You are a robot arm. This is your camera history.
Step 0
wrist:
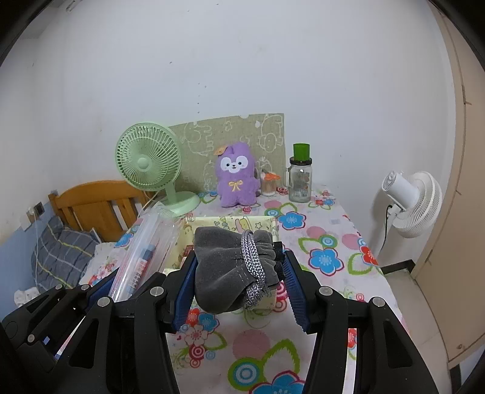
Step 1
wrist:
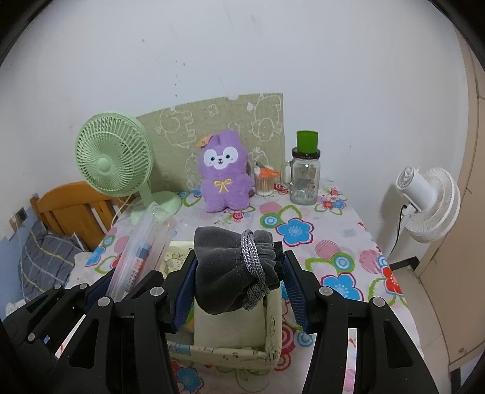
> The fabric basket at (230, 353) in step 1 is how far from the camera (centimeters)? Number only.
12.8
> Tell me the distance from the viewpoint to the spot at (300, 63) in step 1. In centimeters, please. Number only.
38.5
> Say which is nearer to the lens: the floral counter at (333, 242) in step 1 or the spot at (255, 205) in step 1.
floral counter at (333, 242) in step 1
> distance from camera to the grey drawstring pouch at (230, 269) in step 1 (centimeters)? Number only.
9.8
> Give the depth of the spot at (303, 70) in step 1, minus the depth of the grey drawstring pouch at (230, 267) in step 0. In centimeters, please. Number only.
29.8
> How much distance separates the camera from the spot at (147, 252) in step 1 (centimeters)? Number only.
12.7
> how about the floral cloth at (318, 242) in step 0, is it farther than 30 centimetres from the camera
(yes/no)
yes
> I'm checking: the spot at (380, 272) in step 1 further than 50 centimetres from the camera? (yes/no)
no
